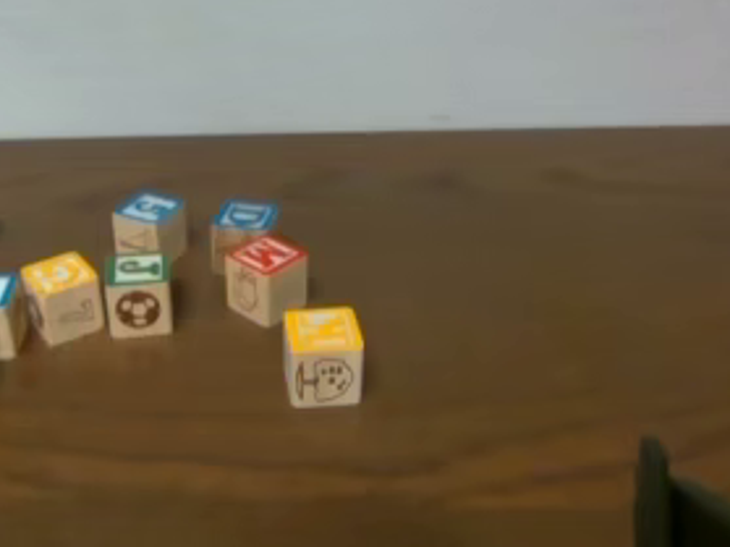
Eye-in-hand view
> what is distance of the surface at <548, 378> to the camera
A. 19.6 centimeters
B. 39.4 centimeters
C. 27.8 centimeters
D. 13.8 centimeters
B
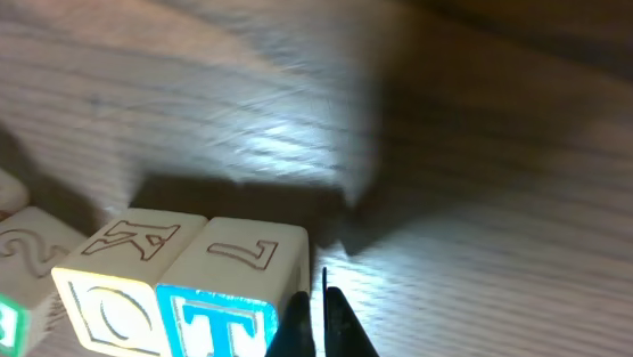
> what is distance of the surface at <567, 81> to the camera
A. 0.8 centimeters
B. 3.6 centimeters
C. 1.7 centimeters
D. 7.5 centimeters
D
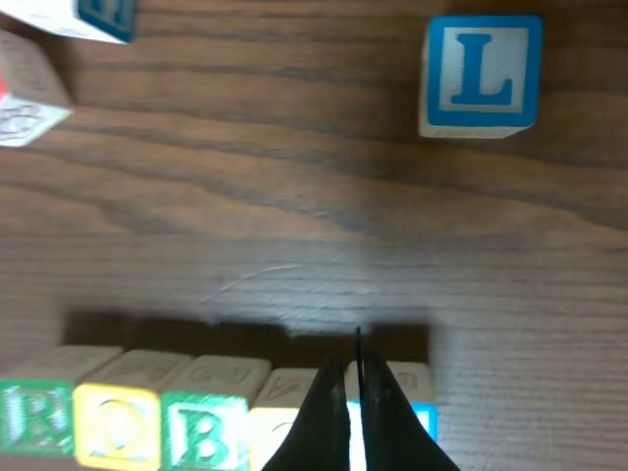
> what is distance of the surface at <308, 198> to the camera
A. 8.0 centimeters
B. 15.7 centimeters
B
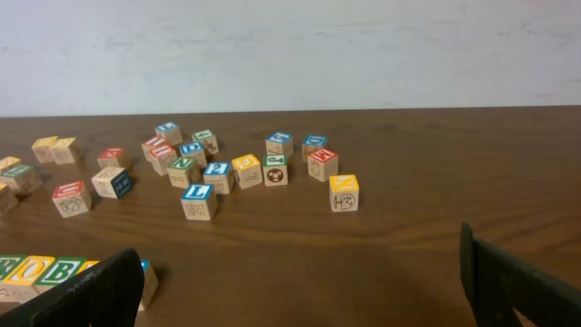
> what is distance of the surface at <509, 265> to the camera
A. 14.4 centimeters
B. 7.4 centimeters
B
